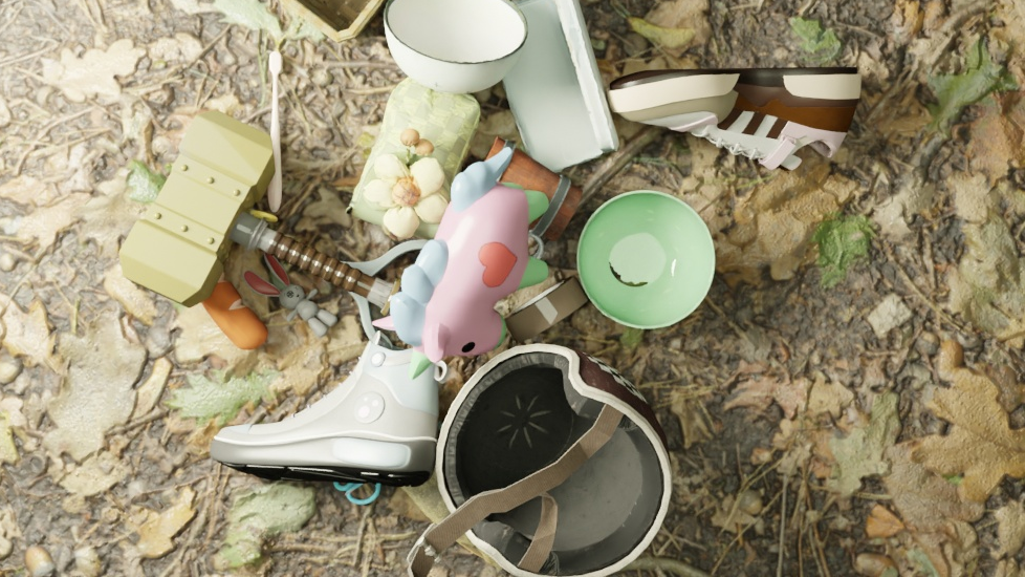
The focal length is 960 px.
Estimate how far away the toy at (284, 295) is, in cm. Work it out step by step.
Edges: (245, 270), (322, 337)
Physical span: about 11.2 cm
Span in the image = sqrt((322 - 245)^2 + (337 - 270)^2) = 102 px
Distance from the camera = focal length * physical span / span in the image = 960 * 11.2 / 102 = 105.4 cm
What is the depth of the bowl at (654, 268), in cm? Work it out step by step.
Edges: (576, 261), (716, 261)
Physical span: about 15.5 cm
Span in the image = 716 - 576 = 140 px
Distance from the camera = focal length * physical span / span in the image = 960 * 15.5 / 140 = 106.3 cm
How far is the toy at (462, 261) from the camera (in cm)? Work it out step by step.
Edges: (520, 185), (412, 378)
Physical span: about 22.2 cm
Span in the image = sqrt((520 - 412)^2 + (378 - 185)^2) = 221 px
Distance from the camera = focal length * physical span / span in the image = 960 * 22.2 / 221 = 96.4 cm
